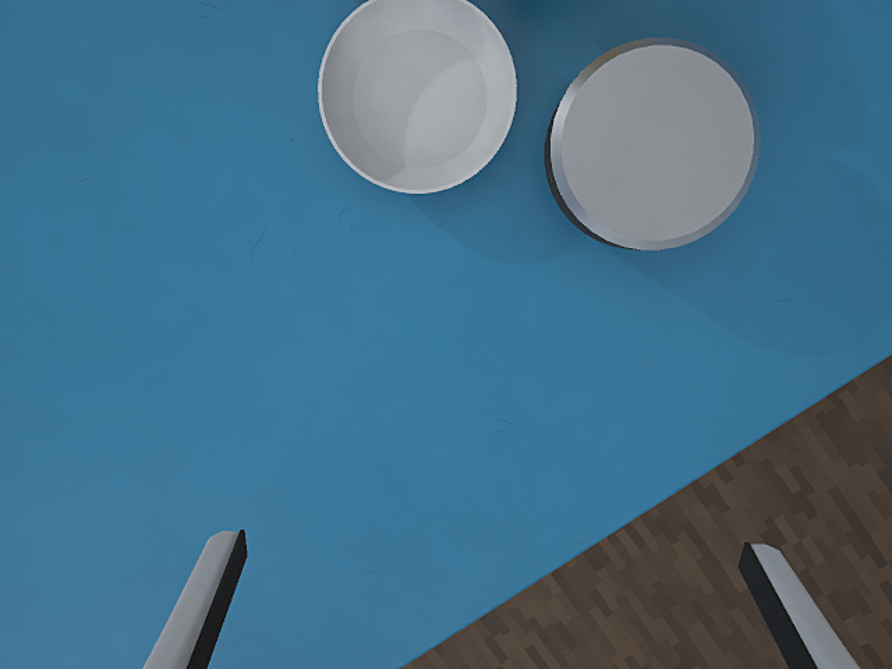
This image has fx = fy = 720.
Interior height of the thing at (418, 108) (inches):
0.6 in
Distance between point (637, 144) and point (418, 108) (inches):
3.8 in
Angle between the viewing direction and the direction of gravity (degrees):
8 degrees
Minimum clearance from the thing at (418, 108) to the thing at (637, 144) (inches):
0.6 in
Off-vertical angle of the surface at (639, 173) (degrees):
90 degrees
